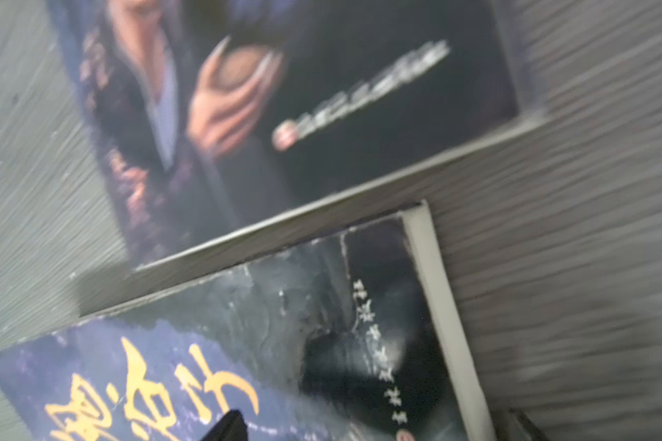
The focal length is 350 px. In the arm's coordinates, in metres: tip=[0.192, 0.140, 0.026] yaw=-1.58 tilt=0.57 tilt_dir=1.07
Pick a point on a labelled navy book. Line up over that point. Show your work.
Labelled navy book: at (317, 339)
Going straight down, the gripper lands at: (369, 427)
Error right in the image ≈ -0.015 m
Error up in the image ≈ 0.021 m
Image right, in the arm's axes = (cos(yaw), sin(yaw)) = (cos(-1.58), sin(-1.58)) = (-0.009, -1.000)
Image up, in the arm's axes = (-sin(yaw), cos(yaw)) = (1.000, -0.009)
Move = error right * image right + error up * image up = -0.015 * (-0.009, -1.000) + 0.021 * (1.000, -0.009) = (0.021, 0.015) m
Goal = tip + move = (0.192, 0.140) + (0.021, 0.015) = (0.213, 0.155) m
Distance to move = sqrt(0.021^2 + 0.015^2) = 0.026 m
Lined up before the move (within 0.02 m)? 0.026 >= 0.02, so no
